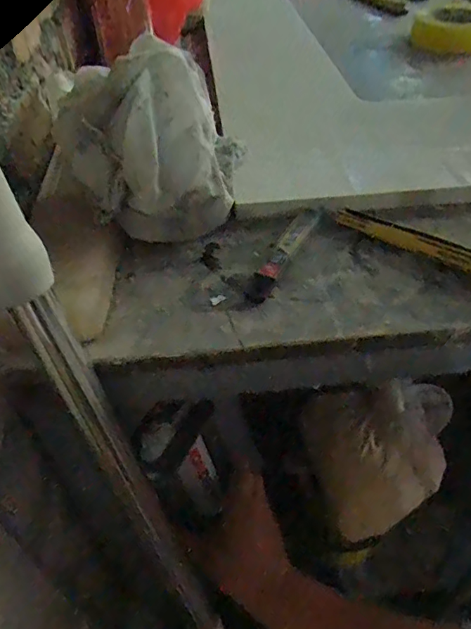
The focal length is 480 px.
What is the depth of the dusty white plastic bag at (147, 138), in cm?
32.8
